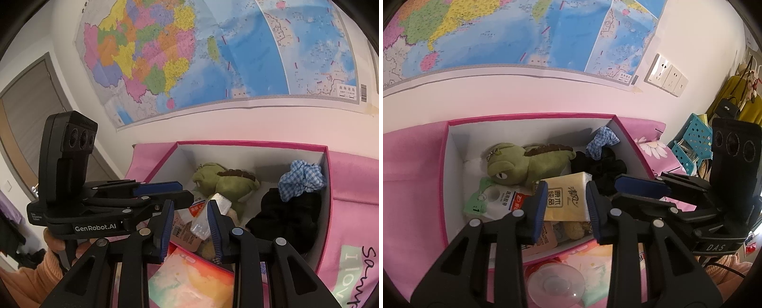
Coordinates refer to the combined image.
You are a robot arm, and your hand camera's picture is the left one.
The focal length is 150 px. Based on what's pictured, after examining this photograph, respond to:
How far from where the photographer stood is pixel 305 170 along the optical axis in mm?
135

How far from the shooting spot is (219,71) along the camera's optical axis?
8.51 inches

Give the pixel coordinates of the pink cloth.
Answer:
[351, 267]

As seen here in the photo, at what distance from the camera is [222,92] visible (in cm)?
24.6

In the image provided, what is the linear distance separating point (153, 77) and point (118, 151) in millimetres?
761

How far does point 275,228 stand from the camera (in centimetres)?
13.6

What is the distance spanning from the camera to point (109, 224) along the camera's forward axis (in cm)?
7.3

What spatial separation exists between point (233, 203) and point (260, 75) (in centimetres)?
20.6

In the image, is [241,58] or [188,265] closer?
[188,265]

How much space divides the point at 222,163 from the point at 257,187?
9.6 centimetres

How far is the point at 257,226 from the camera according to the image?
148 millimetres

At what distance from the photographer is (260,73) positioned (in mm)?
176

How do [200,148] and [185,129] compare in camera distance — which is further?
[185,129]

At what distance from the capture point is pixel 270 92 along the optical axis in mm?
188

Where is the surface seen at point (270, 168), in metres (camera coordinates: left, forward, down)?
(-0.128, 0.208, 0.006)

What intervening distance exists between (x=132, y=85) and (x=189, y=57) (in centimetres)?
24.1

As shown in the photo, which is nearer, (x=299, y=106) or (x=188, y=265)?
(x=188, y=265)

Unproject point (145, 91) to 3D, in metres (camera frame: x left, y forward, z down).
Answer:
(0.130, 0.365, -0.209)
